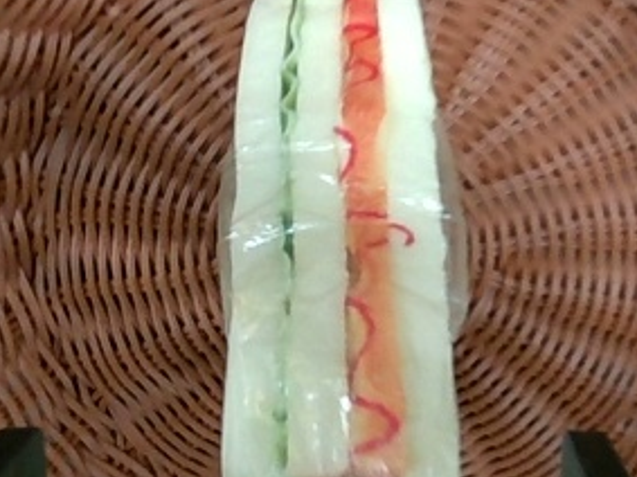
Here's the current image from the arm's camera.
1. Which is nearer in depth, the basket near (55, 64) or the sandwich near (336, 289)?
The sandwich
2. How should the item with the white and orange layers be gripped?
Gently, so it isn't squashed
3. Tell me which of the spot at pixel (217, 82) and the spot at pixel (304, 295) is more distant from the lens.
The spot at pixel (217, 82)
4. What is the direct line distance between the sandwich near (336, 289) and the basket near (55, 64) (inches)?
About 5.3 inches
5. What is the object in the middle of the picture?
A sandwich
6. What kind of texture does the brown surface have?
Woven wicker
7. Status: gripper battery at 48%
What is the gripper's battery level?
48%
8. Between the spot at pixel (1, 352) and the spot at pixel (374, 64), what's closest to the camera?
The spot at pixel (374, 64)
